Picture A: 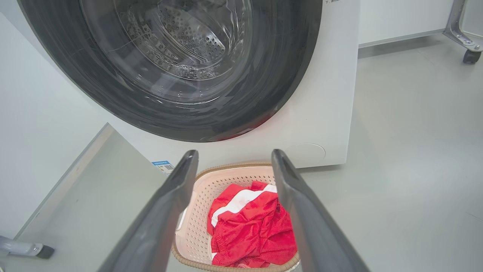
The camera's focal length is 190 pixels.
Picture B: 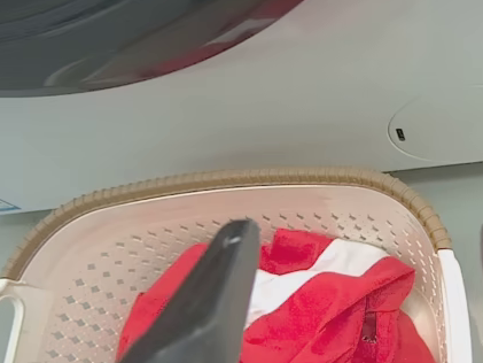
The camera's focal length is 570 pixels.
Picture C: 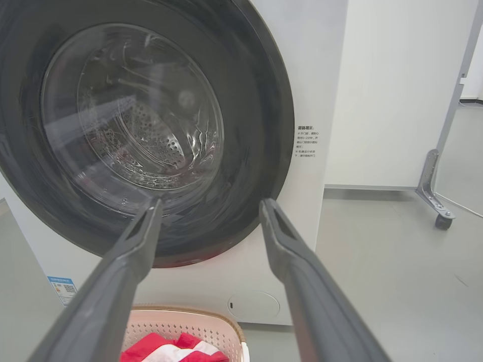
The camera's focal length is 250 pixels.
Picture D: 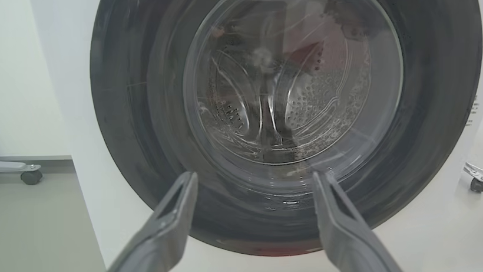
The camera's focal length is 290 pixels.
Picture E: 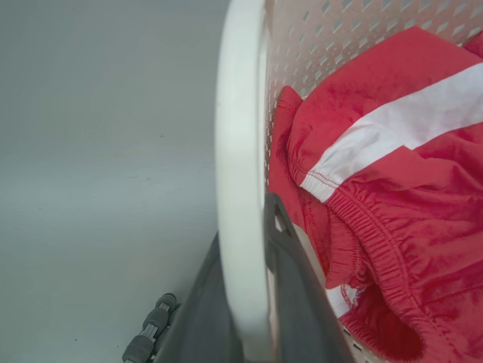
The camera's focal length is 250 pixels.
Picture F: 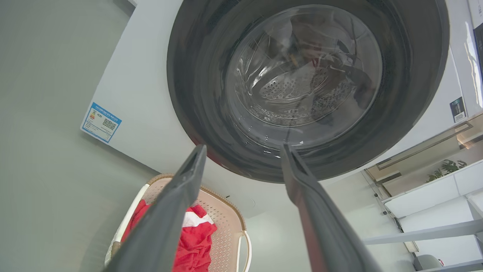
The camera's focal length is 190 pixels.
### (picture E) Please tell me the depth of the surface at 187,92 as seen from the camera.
382 mm

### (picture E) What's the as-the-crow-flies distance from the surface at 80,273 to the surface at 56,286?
37 mm

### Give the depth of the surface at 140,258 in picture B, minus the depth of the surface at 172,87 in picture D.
81 mm

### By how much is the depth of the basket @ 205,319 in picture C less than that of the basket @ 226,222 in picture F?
90 mm

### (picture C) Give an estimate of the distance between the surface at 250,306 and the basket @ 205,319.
115 mm

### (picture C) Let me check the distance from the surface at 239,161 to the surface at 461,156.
1726 mm

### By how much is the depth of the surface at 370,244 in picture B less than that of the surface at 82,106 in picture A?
658 mm

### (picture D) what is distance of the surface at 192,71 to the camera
370 mm

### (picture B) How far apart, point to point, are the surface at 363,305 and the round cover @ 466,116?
145 mm

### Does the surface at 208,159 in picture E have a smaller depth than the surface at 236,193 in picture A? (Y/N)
Y

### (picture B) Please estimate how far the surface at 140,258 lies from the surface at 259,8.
234 mm

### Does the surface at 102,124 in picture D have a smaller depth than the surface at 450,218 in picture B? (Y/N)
Y

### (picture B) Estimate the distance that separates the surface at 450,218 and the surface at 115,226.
252 mm

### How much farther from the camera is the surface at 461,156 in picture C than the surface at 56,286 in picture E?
1191 mm

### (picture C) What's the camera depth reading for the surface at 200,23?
314 mm

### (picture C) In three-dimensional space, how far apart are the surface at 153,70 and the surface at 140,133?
110 mm

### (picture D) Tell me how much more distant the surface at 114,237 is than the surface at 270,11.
80 mm

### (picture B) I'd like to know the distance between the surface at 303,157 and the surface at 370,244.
97 mm

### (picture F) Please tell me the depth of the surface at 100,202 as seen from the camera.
437 mm

